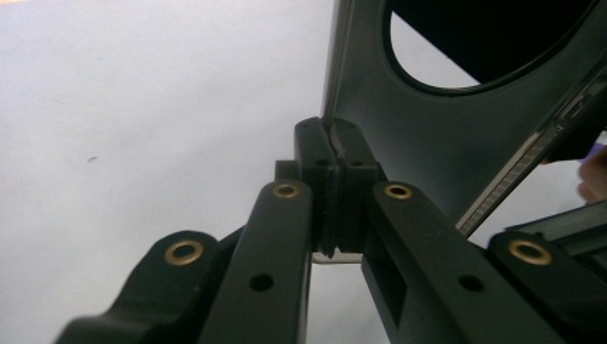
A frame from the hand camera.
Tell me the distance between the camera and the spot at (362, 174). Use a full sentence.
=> The z-distance from the camera to the spot at (362, 174) is 86mm.
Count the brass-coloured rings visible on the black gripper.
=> There are four brass-coloured rings.
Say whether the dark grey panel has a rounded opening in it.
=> Yes, it does.
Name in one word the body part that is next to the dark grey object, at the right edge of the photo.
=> Hand
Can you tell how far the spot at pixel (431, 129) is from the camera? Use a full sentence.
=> The camera's distance to the spot at pixel (431, 129) comes out to 129mm.
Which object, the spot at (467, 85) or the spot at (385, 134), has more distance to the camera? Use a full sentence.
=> Of the pair the spot at (467, 85) and the spot at (385, 134), the one farther out is the spot at (467, 85).
